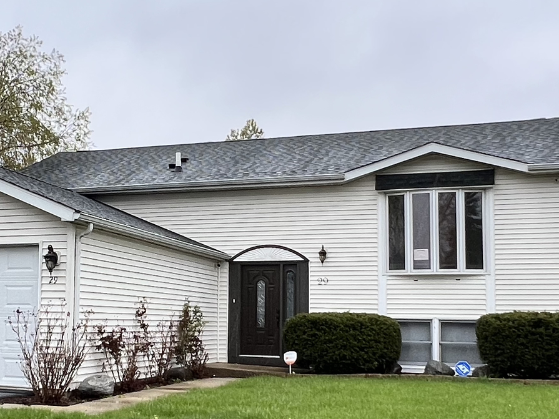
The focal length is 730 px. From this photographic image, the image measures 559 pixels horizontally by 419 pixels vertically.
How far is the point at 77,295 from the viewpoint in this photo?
9.84 metres

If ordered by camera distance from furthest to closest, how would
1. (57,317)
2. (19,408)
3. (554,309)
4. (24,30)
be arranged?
1. (24,30)
2. (554,309)
3. (57,317)
4. (19,408)

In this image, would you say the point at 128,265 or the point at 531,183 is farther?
the point at 531,183

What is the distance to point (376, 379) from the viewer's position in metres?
12.5

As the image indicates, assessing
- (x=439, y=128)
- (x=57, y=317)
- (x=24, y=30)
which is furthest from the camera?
(x=24, y=30)

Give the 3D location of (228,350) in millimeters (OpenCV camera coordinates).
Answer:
(-1058, 2922, 15049)

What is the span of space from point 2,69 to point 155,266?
15.9 m

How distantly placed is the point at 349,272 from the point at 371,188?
5.63 ft

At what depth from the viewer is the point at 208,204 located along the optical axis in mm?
15553

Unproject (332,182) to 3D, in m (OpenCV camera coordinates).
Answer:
(1.02, -0.53, 14.73)

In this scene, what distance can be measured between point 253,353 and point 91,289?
544 cm

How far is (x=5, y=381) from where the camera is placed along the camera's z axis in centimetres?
991

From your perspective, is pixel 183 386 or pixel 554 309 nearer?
pixel 183 386

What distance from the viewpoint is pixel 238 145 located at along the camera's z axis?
726 inches

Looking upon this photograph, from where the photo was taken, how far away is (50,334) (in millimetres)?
9565

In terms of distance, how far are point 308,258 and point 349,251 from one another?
816 mm

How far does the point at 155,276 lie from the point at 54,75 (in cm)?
1587

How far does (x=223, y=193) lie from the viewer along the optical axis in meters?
15.6

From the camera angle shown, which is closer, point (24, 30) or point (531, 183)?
point (531, 183)

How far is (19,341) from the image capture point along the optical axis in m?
9.80

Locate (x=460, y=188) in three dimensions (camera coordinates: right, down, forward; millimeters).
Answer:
(3370, -381, 14454)

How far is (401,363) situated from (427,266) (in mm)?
1938

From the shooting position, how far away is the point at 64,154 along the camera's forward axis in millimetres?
19387
